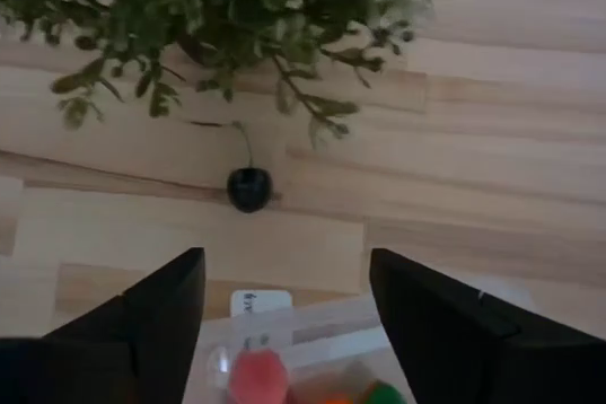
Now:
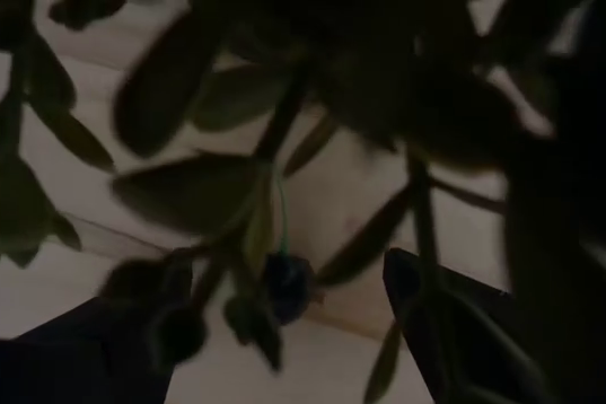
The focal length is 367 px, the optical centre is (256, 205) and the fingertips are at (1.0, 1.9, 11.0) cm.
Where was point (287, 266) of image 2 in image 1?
[255, 176]
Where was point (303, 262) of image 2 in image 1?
[266, 172]
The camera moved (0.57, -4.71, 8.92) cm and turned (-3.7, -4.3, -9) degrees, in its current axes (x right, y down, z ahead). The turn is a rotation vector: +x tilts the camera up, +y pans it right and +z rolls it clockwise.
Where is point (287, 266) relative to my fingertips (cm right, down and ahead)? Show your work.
Match in image 1: (255, 176)
Lens distortion: small
Corrected for the turn = (255, 176) rotated by (3.7, 4.3, 9) degrees = (289, 154)
Shift in y = 154 - 266 = -112 px
Pixels from centre = 154 - 205 = -51 px
Depth = (focal length * move down - pixels from centre * move ahead) / shift = (367 * (-4.71) - (-51) * 8.92) / (-112) = (-1728.57 - (-454.92)) / (-112) = -1273.65 / (-112) = 11.4 cm
Right of the camera = (x - centre x) * depth / focal length = (287 - 256) * 11.4 / 367 = 1.0 cm
Down from the camera = (y - centre y) * depth / focal length = (266 - 205) * 11.4 / 367 = 1.9 cm
Offset = (right, down, depth) - fingertips = (1.0, 1.9, 11.4) - (1.0, 1.9, 11.0) = (0.0, 0.0, 0.4) cm
Would the fingertips close on that exact spot? yes
